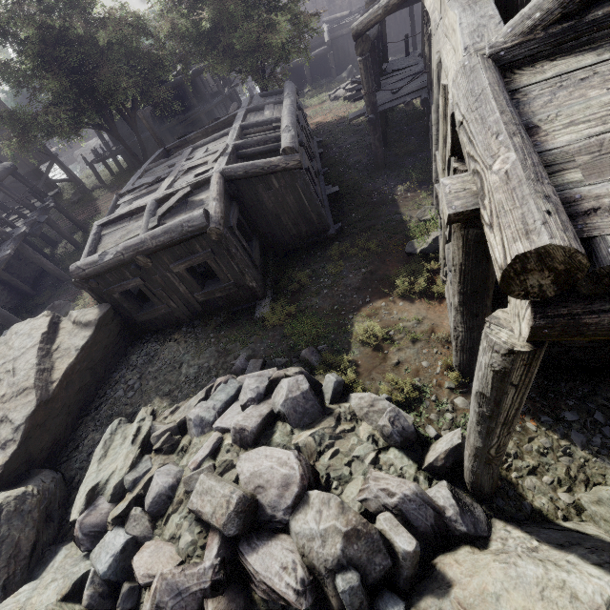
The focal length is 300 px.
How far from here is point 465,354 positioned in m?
5.24

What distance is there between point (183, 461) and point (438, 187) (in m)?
8.38

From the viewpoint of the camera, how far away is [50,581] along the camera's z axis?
4.68 m

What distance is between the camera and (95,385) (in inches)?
353

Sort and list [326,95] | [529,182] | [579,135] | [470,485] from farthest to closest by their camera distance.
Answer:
[326,95] > [470,485] > [579,135] > [529,182]

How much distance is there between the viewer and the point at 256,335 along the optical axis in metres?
8.50

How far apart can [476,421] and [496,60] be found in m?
3.48

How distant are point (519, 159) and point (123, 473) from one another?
24.1ft

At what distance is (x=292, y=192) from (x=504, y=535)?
355 inches

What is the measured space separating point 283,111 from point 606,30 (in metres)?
10.7

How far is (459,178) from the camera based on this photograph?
2.40 metres

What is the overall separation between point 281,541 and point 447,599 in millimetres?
2022

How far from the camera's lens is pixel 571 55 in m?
2.55

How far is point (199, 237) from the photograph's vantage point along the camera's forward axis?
26.0ft

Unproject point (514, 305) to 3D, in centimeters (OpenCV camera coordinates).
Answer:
(159, 0, 232)

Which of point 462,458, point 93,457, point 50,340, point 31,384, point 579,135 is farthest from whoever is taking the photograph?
point 50,340

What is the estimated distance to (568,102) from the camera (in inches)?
91.7

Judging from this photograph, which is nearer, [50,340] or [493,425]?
[493,425]

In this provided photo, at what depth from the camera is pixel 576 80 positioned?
2416 mm

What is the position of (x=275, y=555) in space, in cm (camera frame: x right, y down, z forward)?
(-37, 319, 389)

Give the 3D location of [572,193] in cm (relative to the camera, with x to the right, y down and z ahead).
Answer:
(169, -70, 192)

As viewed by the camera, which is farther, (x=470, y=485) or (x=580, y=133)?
(x=470, y=485)

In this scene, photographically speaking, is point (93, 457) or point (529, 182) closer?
point (529, 182)
